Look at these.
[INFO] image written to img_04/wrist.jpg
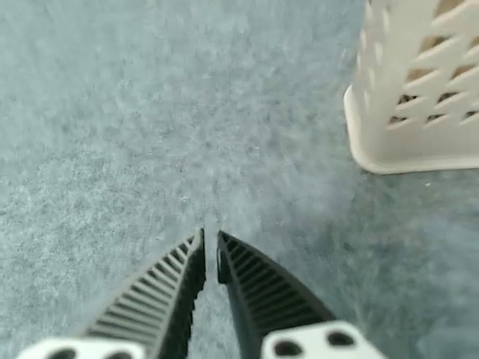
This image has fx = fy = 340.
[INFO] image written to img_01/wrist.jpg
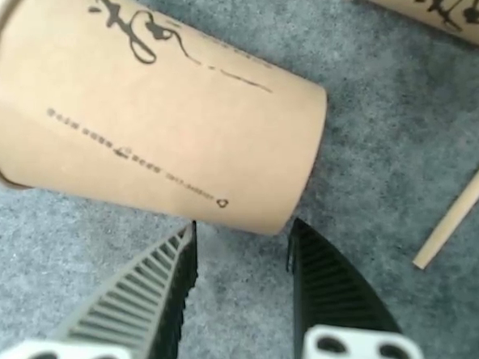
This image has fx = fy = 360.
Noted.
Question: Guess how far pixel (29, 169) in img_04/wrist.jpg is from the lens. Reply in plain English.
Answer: Looks like 267 mm.

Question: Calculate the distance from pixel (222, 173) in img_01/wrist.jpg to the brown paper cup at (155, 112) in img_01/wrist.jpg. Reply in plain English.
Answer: It's about 23 mm.

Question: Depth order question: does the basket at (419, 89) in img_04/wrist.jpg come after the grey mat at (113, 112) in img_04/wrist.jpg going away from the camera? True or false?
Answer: false

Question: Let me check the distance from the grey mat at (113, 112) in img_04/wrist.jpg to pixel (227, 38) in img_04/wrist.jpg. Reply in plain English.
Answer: 114 mm

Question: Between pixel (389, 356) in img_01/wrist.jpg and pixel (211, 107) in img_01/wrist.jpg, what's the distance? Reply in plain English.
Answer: approx 69 mm

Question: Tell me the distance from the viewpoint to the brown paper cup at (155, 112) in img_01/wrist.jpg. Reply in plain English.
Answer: The brown paper cup at (155, 112) in img_01/wrist.jpg sits about 93 mm away.

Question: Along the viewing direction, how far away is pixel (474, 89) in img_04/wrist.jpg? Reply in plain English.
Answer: Pixel (474, 89) in img_04/wrist.jpg sits about 146 mm away.

